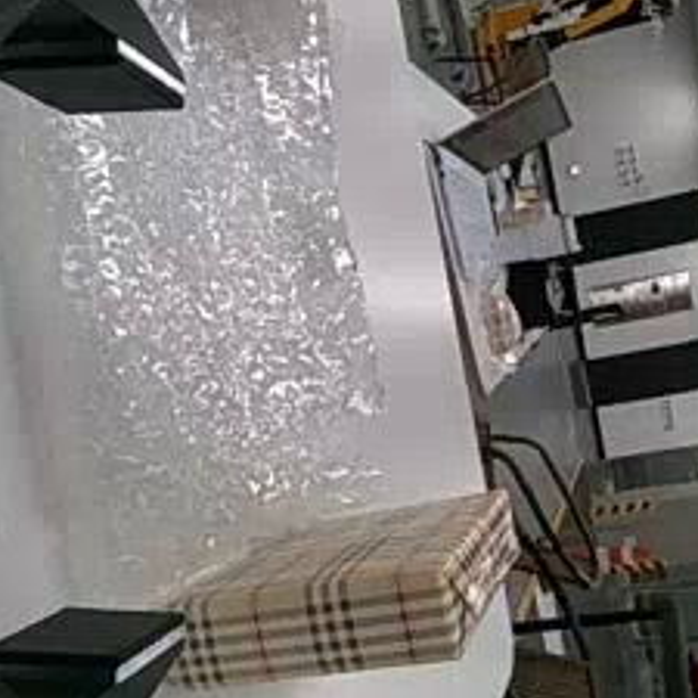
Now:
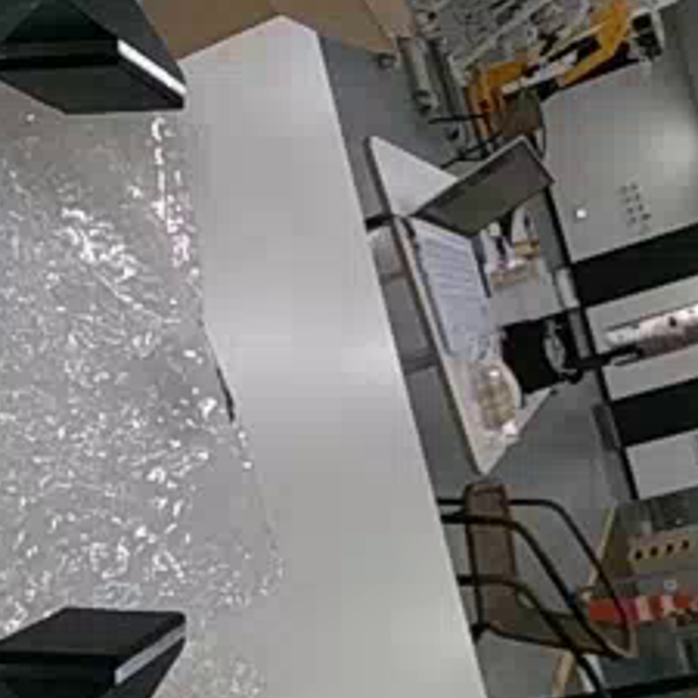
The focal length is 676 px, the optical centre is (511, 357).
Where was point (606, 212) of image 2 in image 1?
[600, 172]
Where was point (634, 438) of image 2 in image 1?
[605, 399]
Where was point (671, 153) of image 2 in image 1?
[671, 119]
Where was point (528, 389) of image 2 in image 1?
[528, 325]
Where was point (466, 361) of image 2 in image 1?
[478, 287]
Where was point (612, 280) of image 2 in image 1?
[601, 240]
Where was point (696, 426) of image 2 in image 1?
[667, 392]
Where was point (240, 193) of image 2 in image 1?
[344, 84]
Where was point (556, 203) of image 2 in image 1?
[552, 158]
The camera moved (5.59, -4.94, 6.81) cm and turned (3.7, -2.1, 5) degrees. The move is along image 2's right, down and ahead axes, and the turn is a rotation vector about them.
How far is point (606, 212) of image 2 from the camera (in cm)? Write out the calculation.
In image 1: (600, 172)
Lens distortion: small
Without the rotation = (600, 172) rotated by (-3.7, 2.1, -5) degrees = (609, 209)
Disparity in x = 609 - 606 = 3 px, too small to triangulate
Estimated depth: about 713.8 cm
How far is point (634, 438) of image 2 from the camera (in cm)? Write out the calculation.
In image 1: (605, 399)
Lens distortion: small
Without the rotation = (605, 399) rotated by (-3.7, 2.1, -5) degrees = (636, 434)
Disparity in y = 434 - 438 = -4 px, too small to triangulate
Estimated depth: about 722.0 cm
